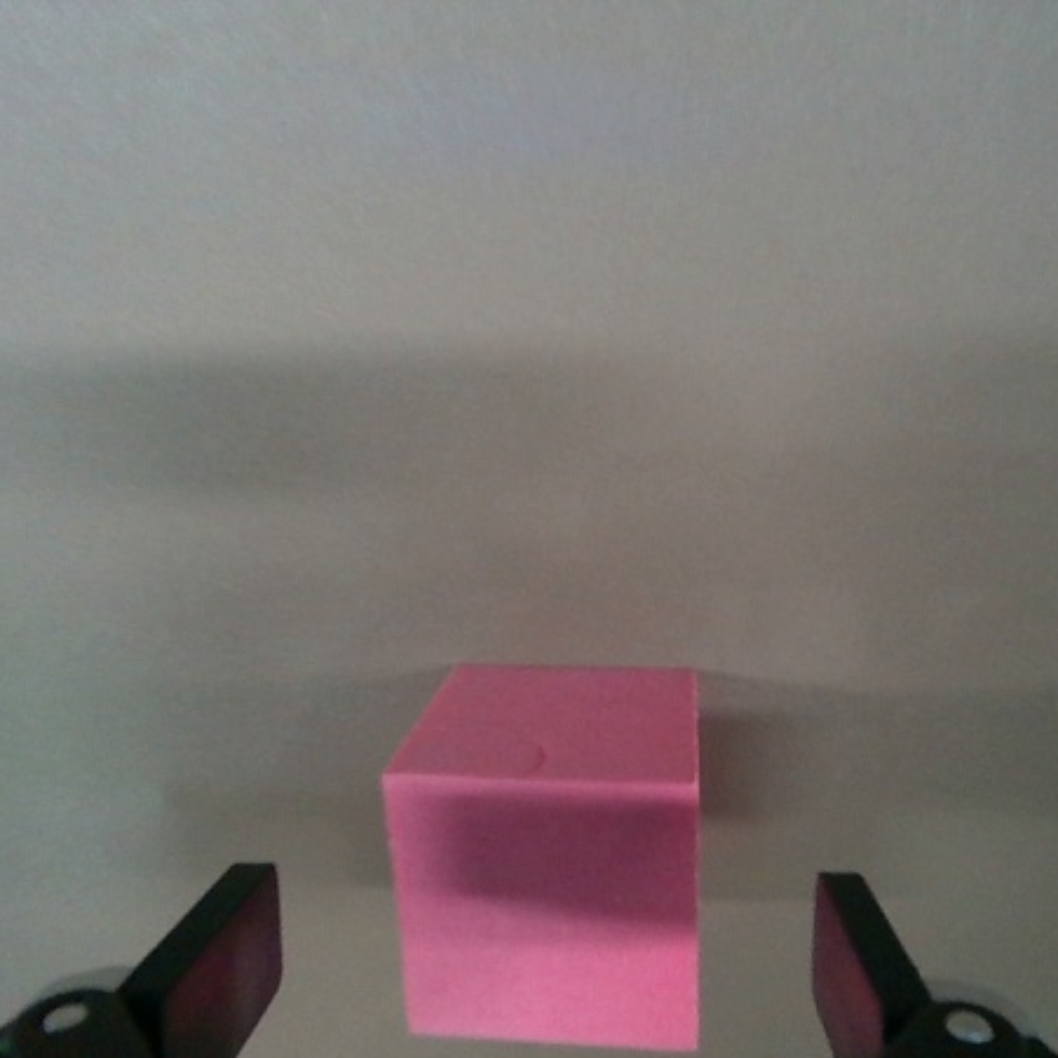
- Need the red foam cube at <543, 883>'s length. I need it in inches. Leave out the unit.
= 3.1
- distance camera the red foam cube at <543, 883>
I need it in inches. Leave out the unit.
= 6.6
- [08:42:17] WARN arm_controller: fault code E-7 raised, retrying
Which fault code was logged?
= Fault code E-7
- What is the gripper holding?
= Nothing
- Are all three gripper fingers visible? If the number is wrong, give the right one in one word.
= Two
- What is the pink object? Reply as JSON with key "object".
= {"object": "cube"}
